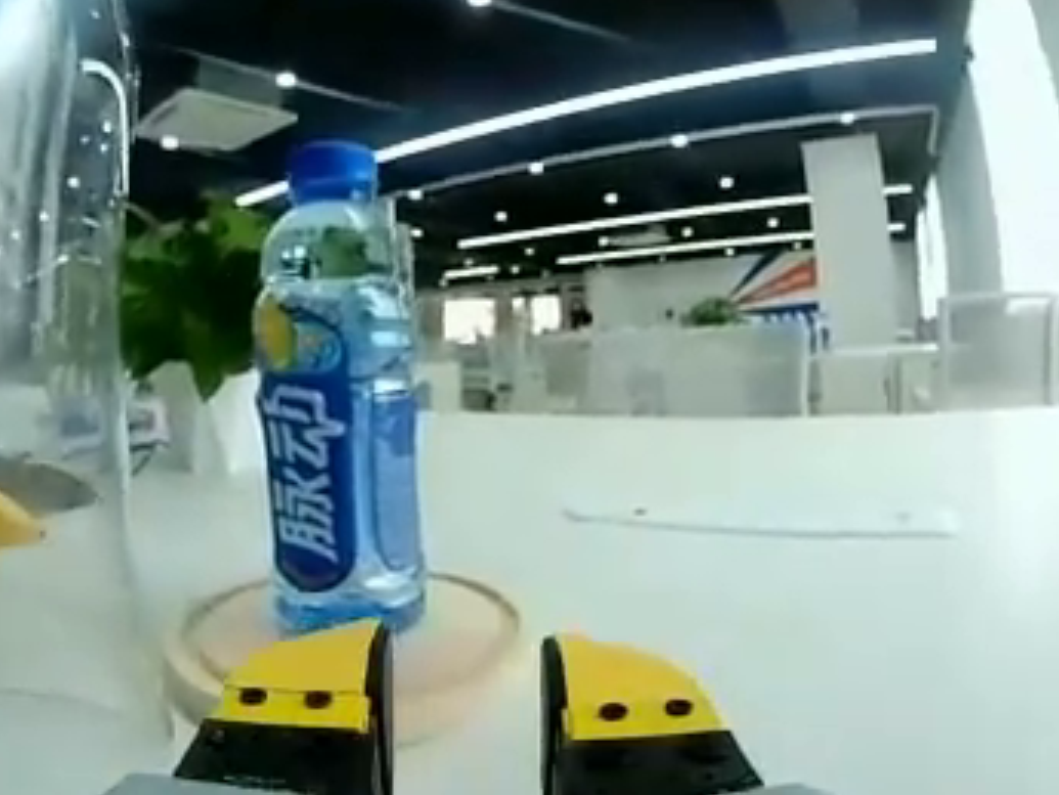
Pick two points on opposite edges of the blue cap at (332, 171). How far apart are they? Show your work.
True size ≈ 3.7 cm
Edges: (290, 171), (376, 171)
Size in the image = 376 − 290 = 86 px
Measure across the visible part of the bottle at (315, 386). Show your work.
True size ≈ 6.2 cm
Edges: (258, 390), (411, 382)
Size in the image = √((411 − 258)² + (390 − 382)²) = 153 px
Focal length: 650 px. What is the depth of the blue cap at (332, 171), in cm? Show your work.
Depth = focal length × true size ÷ size in the image = 650 × 3.7 ÷ 86 = 28.0 cm
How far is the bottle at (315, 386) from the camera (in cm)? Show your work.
Depth = focal length × true size ÷ size in the image = 650 × 6.2 ÷ 153 = 26.3 cm
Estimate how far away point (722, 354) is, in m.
1.156
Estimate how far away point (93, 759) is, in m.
0.151
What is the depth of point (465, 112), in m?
4.391
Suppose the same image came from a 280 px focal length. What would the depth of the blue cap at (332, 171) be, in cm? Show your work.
Depth = focal length × true size ÷ size in the image = 280 × 3.7 ÷ 86 = 12.0 cm
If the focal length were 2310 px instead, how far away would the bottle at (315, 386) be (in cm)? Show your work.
Depth = focal length × true size ÷ size in the image = 2310 × 6.2 ÷ 153 = 93.6 cm
